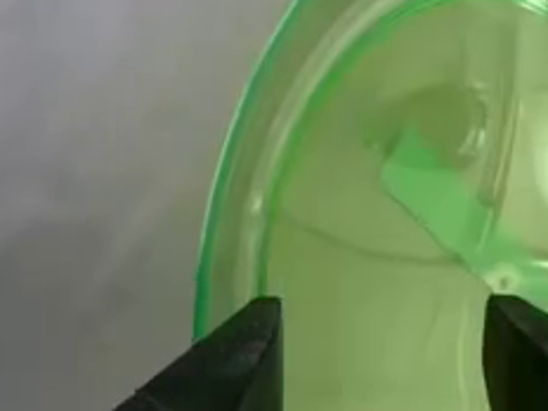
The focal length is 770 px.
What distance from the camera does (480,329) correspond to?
165mm

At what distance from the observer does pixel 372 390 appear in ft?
0.495

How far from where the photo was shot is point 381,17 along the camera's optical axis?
0.492 feet

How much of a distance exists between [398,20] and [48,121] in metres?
0.075

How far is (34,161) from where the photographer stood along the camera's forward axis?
0.110 m

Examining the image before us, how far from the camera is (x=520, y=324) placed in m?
0.089

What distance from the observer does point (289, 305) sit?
0.459 feet

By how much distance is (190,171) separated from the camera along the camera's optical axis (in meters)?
0.125

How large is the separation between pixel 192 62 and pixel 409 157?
52 millimetres

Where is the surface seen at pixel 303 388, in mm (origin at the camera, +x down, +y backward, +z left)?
(34, -142, -6)

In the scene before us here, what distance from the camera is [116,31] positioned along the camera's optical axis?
117mm

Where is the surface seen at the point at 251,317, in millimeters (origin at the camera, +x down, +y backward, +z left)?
(14, -96, 3)

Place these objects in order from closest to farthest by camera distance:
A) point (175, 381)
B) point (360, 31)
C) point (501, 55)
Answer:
1. point (175, 381)
2. point (360, 31)
3. point (501, 55)

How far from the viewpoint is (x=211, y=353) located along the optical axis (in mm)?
85

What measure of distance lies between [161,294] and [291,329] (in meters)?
0.029

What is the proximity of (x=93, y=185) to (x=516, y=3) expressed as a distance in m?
0.109

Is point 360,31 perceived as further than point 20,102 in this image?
Yes

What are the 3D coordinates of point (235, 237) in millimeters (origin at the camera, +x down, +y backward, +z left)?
(6, -133, 7)

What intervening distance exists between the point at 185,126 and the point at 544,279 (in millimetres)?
99

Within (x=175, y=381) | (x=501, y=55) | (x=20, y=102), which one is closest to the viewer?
(x=175, y=381)

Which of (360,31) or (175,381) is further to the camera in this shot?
(360,31)

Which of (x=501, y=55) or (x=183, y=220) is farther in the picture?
(x=501, y=55)

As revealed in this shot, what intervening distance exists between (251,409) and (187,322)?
47 millimetres
